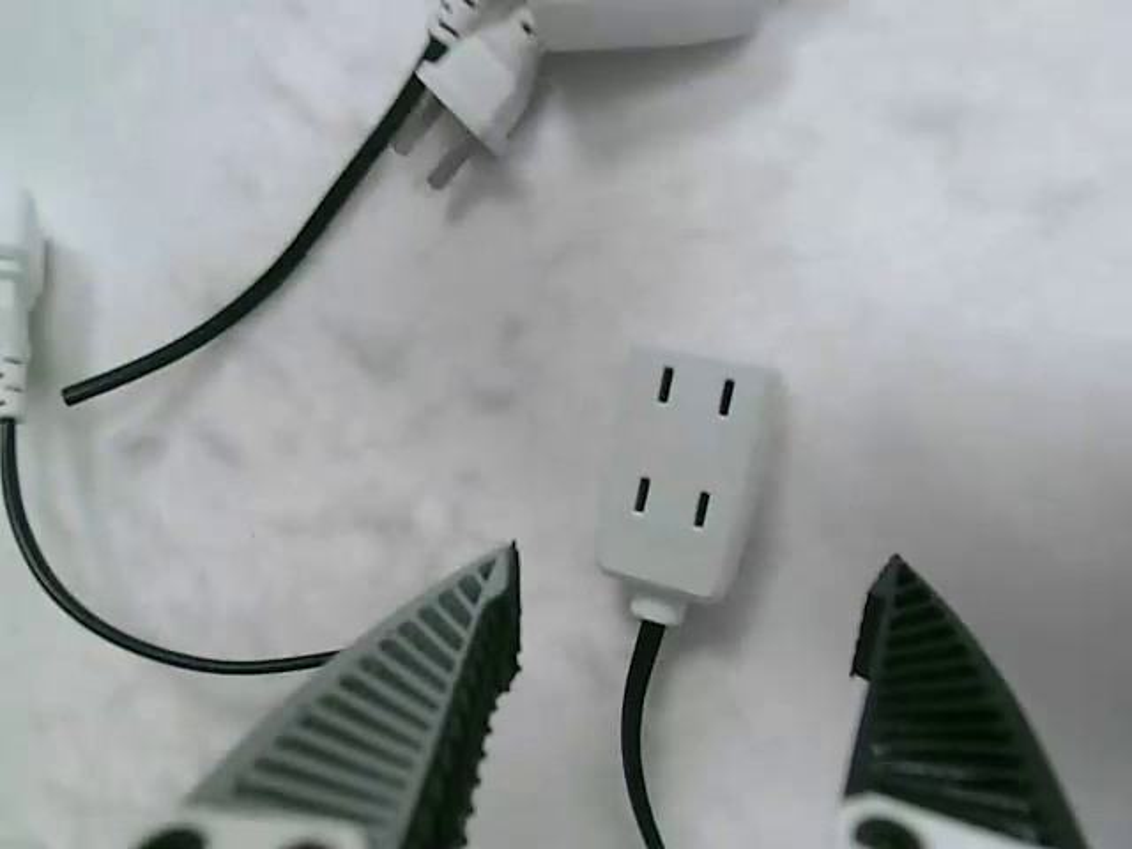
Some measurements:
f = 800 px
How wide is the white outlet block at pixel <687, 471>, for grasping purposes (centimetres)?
About 3.1 centimetres.
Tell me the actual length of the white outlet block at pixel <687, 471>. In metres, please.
About 0.048 metres.
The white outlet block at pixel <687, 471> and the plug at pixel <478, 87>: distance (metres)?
About 0.096 metres.
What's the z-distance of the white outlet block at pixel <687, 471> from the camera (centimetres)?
About 16.0 centimetres.
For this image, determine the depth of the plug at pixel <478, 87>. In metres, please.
About 0.177 metres.
